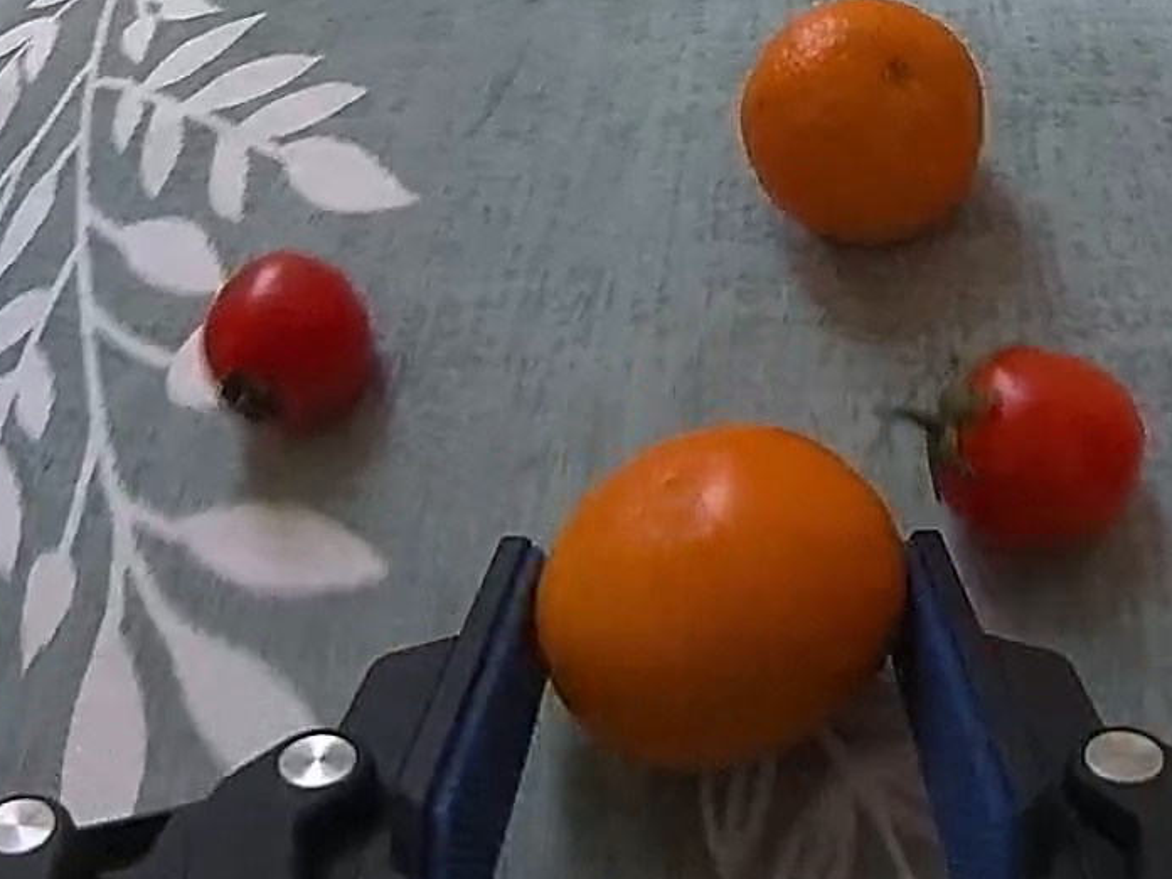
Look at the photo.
If the orange at (x=724, y=588) and the tomato at (x=285, y=322) were packed into a tray keeping their left-to-right order from the photo, which end would the orange at (x=724, y=588) go in, left or right?
right

Drag the tomato at (x=285, y=322) horizontally toward the nearest side edge of the frame. Which of its sides is at the back, right or left?
right

Suppose the tomato at (x=285, y=322) and the orange at (x=724, y=588) traded spots. Would the tomato at (x=285, y=322) then be farther from the camera than the orange at (x=724, y=588)?
no

With y growing downward, would a filter keeping objects whose y is greater than the y of the orange at (x=724, y=588) keep the tomato at (x=285, y=322)?
no

For a time-of-flight sensor at the lens, would the orange at (x=724, y=588) or the tomato at (x=285, y=322) return its echo earlier? Answer the orange at (x=724, y=588) or the tomato at (x=285, y=322).
the orange

